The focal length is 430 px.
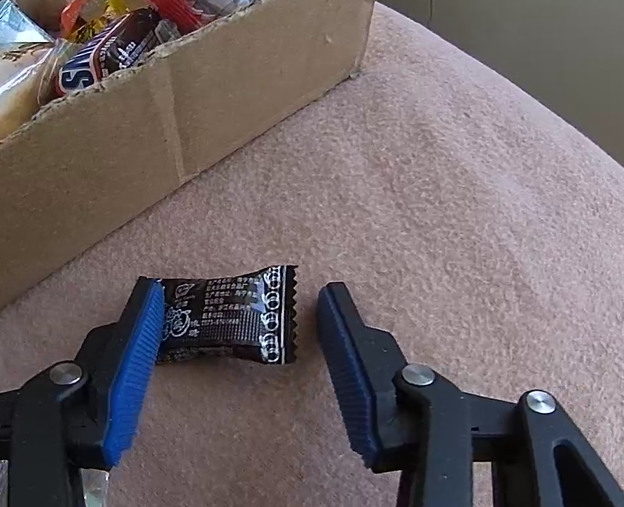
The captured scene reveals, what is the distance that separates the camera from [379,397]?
3.10 inches

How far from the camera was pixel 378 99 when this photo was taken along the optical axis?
6.68 inches

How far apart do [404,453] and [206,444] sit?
0.190 ft

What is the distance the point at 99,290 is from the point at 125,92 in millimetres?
65

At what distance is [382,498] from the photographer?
0.105 metres

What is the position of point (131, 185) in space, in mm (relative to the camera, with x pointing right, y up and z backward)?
(-52, 19, -117)

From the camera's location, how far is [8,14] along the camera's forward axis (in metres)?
0.134

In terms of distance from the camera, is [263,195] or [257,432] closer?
[257,432]

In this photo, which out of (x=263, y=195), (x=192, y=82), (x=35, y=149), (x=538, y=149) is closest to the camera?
(x=35, y=149)

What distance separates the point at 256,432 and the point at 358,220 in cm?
7.4

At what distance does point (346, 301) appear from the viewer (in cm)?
11.3

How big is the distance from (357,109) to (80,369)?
13.9cm

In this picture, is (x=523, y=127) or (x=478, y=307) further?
(x=523, y=127)

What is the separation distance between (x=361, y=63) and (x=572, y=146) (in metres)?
0.109

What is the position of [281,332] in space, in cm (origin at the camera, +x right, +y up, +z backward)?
(-0.7, -2.0, -10.9)

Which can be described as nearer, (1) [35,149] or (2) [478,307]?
(1) [35,149]

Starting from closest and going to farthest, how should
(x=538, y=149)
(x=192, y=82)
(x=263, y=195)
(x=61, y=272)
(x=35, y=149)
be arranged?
(x=35, y=149) < (x=192, y=82) < (x=61, y=272) < (x=263, y=195) < (x=538, y=149)

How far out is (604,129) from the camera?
49.7cm

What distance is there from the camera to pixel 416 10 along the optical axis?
584mm

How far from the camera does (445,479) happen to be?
5.9 cm

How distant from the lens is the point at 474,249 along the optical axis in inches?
5.61

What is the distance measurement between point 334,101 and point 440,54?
0.067 metres

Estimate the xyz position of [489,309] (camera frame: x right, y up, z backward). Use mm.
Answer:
(59, -20, -133)
